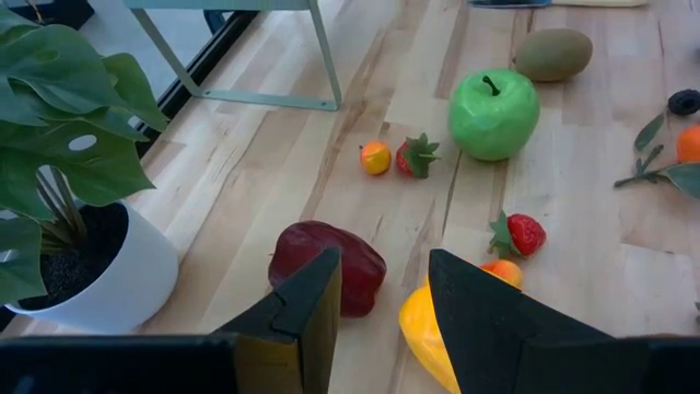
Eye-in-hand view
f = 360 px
jaw tips to the white potted plant forward along the tool axis - 12.4 cm.
jaw tips to the yellow pepper @ (417, 315) forward along the tool axis - 7.8 cm.
jaw tips to the green apple forward along the tool axis - 19.9 cm.
the yellow pepper @ (417, 315) lateral offset from jaws - Right: 2.8 cm.
